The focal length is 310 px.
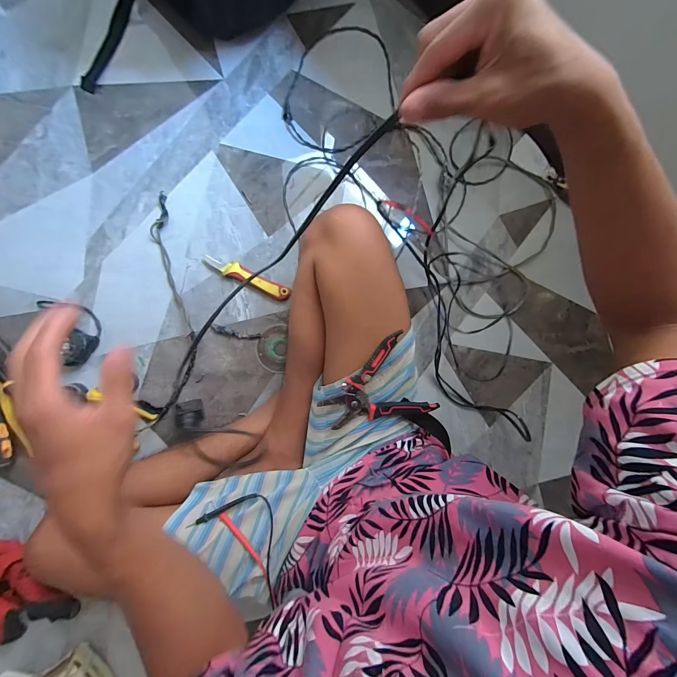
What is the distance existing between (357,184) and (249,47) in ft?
1.127

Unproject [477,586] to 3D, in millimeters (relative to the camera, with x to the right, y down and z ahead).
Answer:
(107, 191, 239)

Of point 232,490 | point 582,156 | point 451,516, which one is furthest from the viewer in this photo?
point 232,490

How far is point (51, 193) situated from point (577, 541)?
853 mm

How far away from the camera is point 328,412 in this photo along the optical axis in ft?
1.549

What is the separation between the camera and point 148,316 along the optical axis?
0.575m

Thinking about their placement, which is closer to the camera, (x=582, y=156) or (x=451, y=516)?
(x=582, y=156)

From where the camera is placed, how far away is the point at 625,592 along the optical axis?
0.166 m

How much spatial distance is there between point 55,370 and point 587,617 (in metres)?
0.373

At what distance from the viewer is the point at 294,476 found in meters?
0.473

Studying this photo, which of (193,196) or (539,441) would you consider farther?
(539,441)

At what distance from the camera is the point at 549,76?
19.4 cm

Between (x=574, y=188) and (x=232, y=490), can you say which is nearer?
(x=574, y=188)

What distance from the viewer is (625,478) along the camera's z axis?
0.715ft

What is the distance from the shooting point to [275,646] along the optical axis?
11.75 inches

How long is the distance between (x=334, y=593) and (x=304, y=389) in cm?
25.0

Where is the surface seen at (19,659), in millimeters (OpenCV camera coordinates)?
(-601, 605, 582)

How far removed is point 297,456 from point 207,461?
0.479 feet

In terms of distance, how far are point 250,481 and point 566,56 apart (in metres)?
0.564

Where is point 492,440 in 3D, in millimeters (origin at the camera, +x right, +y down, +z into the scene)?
(327, 218, 658)

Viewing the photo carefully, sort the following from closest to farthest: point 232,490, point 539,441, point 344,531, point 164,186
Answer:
1. point 344,531
2. point 232,490
3. point 164,186
4. point 539,441

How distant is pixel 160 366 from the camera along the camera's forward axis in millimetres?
567

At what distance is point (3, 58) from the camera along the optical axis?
556 millimetres
